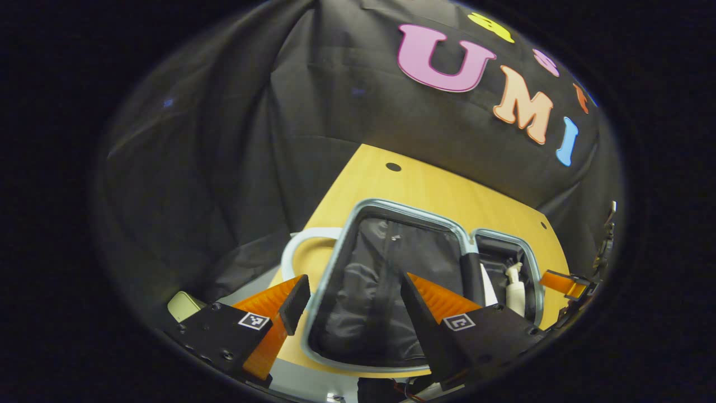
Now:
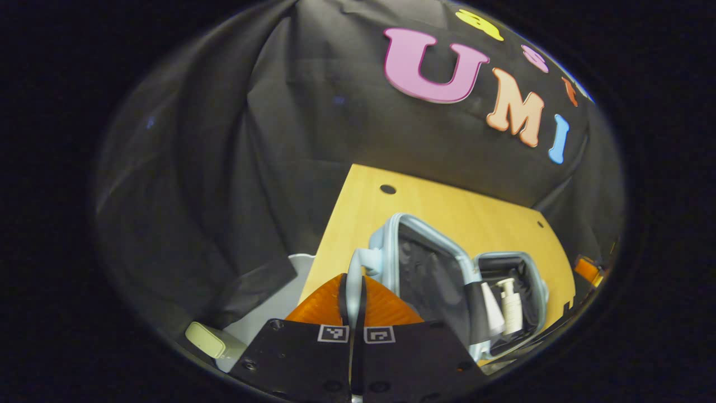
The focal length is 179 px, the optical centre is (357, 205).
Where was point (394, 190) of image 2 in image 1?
[399, 168]
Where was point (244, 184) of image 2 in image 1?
[257, 153]
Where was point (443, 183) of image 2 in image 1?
[448, 170]
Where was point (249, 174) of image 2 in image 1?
[263, 145]
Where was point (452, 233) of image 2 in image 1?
[451, 213]
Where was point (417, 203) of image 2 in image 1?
[420, 183]
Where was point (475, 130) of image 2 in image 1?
[482, 120]
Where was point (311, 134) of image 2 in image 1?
[325, 113]
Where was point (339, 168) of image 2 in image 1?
[350, 146]
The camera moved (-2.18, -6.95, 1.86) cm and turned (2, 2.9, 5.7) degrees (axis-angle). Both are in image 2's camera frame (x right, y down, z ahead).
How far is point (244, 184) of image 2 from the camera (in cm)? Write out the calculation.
Match in image 1: (257, 153)
Lens distortion: too large to triangulate
Depth ≈ 49.5 cm
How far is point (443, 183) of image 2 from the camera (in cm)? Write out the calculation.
Match in image 1: (448, 170)
Lens distortion: too large to triangulate
Depth ≈ 62.2 cm
